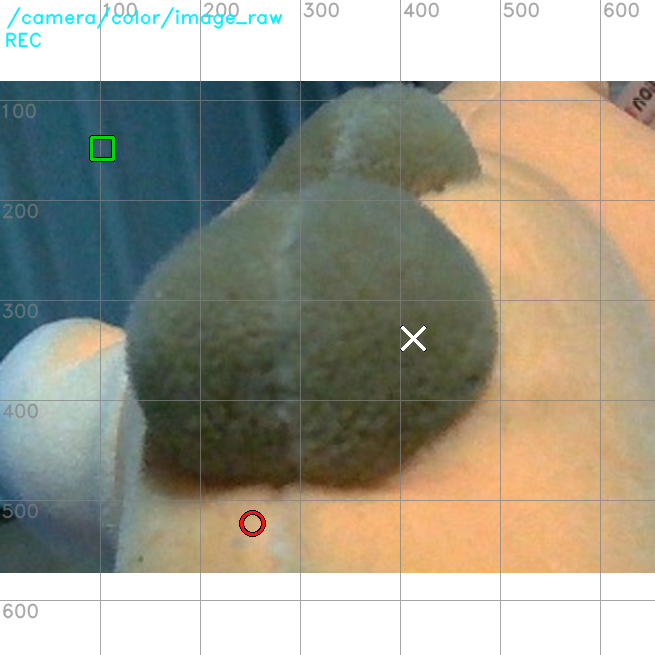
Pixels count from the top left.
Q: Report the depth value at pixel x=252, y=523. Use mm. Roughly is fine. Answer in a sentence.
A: Pixel x=252, y=523 sits about 63 mm away.
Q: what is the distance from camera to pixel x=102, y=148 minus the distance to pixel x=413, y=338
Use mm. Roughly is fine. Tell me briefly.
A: 1219 mm behind.
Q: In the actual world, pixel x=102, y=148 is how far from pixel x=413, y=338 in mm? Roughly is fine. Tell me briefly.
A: 1288 mm
